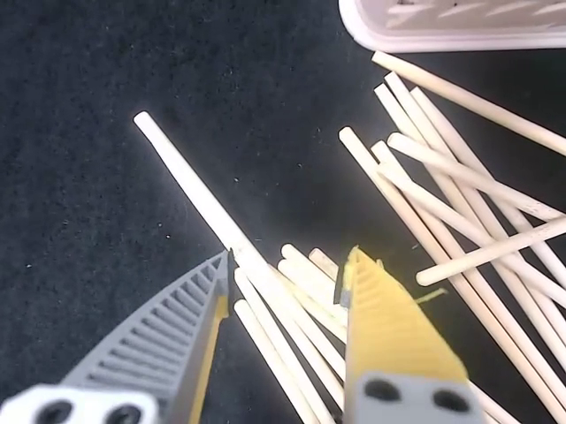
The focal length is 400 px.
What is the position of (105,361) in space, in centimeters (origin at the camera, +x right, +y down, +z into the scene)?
(-3.5, 3.3, 8.5)

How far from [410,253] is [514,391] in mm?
74

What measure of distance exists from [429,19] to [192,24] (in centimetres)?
8.8

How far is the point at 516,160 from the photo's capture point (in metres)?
0.162

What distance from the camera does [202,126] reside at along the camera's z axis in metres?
0.161

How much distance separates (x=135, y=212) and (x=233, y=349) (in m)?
0.069

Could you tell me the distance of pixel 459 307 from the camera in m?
0.166

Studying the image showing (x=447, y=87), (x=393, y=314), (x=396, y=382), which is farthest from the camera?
(x=447, y=87)

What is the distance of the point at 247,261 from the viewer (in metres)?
0.159

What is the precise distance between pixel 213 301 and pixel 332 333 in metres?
0.071

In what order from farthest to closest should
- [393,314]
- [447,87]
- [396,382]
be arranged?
[447,87] > [393,314] > [396,382]

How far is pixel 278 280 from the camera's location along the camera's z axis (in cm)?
15.8

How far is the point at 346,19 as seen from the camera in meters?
0.156

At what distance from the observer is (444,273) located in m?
0.160

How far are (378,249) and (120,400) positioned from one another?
4.62 inches

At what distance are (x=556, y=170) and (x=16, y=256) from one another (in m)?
0.222

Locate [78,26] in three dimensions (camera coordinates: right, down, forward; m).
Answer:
(-0.076, -0.071, 0.159)

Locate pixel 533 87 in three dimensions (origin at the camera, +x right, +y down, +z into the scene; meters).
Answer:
(0.104, -0.048, 0.160)

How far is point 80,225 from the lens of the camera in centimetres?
16.4

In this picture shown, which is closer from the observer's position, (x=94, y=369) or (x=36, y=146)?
(x=94, y=369)

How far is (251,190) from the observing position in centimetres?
16.3

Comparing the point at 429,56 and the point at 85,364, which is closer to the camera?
the point at 85,364
